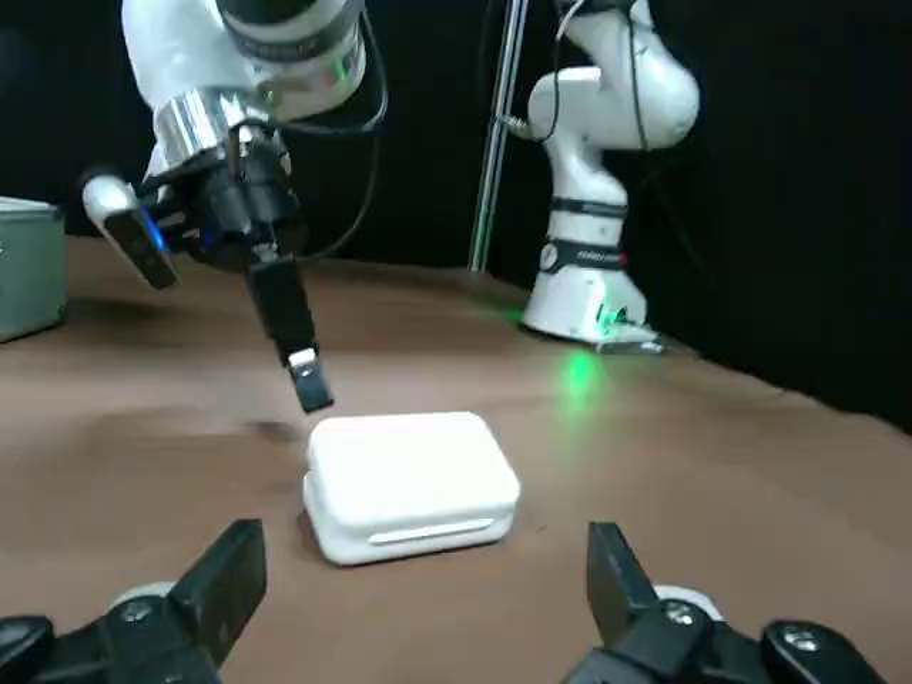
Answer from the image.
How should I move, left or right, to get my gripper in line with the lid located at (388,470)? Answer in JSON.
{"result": "left"}

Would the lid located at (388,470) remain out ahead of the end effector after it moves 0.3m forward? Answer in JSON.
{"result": false}

